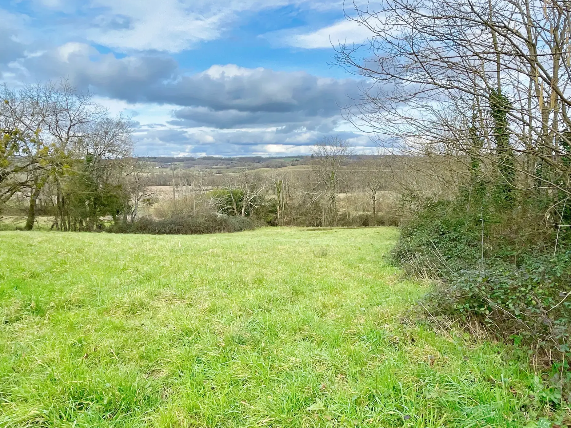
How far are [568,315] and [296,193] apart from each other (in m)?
28.4

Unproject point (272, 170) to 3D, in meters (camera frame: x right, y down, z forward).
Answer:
(-1.43, -4.64, 32.77)

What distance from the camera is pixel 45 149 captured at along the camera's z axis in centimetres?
1792

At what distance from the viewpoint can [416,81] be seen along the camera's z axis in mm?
3469

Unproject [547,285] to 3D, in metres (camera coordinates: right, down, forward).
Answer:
(2.64, 0.73, 3.01)

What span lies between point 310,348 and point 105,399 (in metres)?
1.75

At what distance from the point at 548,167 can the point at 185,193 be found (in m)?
28.0

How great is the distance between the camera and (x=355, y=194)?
96.1 ft

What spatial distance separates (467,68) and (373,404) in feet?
11.4

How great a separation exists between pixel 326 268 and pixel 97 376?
4.96 m

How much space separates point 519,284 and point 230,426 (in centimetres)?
300

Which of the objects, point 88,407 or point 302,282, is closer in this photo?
point 88,407

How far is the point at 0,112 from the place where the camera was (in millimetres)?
17302

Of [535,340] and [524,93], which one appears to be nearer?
[535,340]

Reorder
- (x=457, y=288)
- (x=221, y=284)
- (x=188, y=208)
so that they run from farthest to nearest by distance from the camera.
1. (x=188, y=208)
2. (x=221, y=284)
3. (x=457, y=288)

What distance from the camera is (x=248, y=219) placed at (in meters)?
29.0

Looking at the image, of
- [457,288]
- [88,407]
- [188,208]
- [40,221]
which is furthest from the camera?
[188,208]

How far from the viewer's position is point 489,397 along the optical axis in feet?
6.91

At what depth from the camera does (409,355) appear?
276 cm

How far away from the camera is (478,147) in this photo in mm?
3762

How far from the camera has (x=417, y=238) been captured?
26.2 feet

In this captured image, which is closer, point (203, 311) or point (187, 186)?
point (203, 311)

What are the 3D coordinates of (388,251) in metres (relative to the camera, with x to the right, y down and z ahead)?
(3.29, 1.19, 9.58)
